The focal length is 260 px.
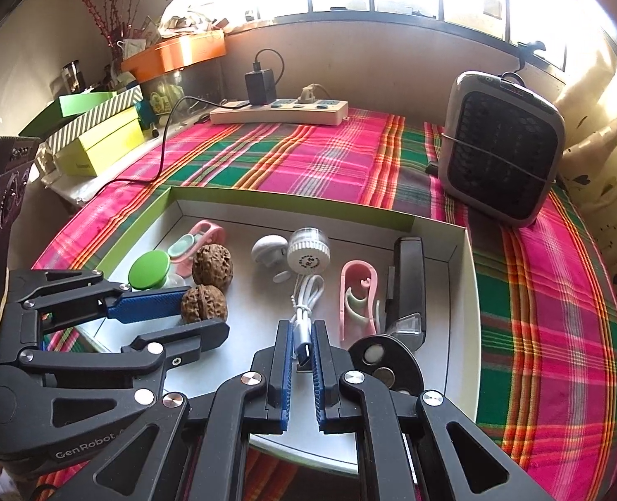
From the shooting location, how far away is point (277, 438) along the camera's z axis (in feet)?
0.331

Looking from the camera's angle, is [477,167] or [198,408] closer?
[198,408]

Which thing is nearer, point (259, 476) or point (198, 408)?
point (198, 408)

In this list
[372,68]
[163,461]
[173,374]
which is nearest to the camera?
[163,461]

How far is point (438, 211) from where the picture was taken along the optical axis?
214 mm

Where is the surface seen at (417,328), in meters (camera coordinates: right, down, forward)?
(0.053, 0.037, 0.111)

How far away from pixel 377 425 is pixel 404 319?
68 millimetres

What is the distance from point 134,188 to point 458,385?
398mm

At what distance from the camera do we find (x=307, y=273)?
0.539 ft

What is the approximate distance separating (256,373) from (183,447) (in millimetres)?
37

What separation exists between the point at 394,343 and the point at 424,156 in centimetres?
27.1

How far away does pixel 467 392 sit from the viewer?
0.285 ft

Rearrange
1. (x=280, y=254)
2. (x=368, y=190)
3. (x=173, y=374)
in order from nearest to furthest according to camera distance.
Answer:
(x=173, y=374), (x=280, y=254), (x=368, y=190)

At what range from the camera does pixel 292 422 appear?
10.7 cm

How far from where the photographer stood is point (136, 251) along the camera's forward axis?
0.571ft

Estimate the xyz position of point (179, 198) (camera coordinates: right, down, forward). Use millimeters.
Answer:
(-116, -49, 207)

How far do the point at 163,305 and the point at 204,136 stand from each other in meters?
0.360

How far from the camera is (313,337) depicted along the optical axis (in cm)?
10.5

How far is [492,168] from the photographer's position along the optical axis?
0.566 feet

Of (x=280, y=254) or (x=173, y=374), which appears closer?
(x=173, y=374)

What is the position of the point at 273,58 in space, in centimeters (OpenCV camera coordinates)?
(-7.6, -45.7, 47.2)

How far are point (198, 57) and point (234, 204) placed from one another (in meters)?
0.497

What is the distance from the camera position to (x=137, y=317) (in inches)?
4.71
